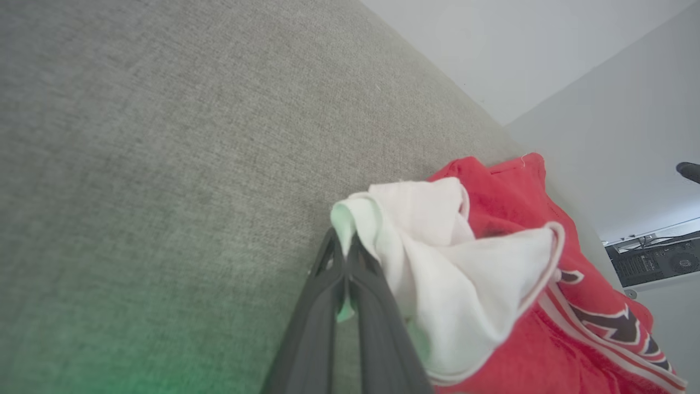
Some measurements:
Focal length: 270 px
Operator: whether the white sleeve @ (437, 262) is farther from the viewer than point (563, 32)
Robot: no
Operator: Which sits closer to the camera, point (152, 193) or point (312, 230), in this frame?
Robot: point (152, 193)
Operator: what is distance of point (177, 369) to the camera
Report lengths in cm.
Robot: 6.6 centimeters
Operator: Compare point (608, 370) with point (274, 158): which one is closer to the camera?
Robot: point (274, 158)
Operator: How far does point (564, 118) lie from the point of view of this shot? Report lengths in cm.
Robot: 62.1 centimeters
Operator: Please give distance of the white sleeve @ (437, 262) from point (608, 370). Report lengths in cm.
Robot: 18.7 centimeters
